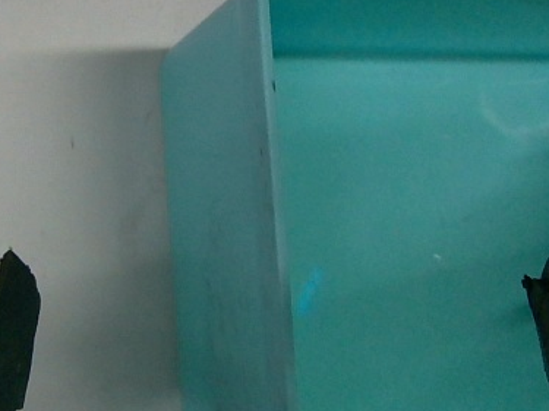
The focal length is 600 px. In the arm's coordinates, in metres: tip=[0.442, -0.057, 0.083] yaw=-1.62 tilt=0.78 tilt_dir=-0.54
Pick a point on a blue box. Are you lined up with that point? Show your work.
Blue box: pixel (397, 129)
Where the gripper would land if lowered straight down: (109, 261)
Offset right in the picture ≈ 0.142 m
Offset up in the picture ≈ 0.058 m
Picture right, in the arm's axes = (cos(yaw), sin(yaw)) = (cos(-1.62), sin(-1.62)) = (-0.049, -0.999)
Picture up, in the arm's axes = (-sin(yaw), cos(yaw)) = (0.999, -0.049)
Move = offset right * picture right + offset up * picture up = 0.142 * (-0.049, -0.999) + 0.058 * (0.999, -0.049) = (0.051, -0.145) m
Target = tip + move = (0.442, -0.057) + (0.051, -0.145) = (0.493, -0.202) m
Length of the move = sqrt(0.051^2 + (-0.145)^2) = 0.154 m
Lined up (within 0.02 m)? 0.154 >= 0.02, so no
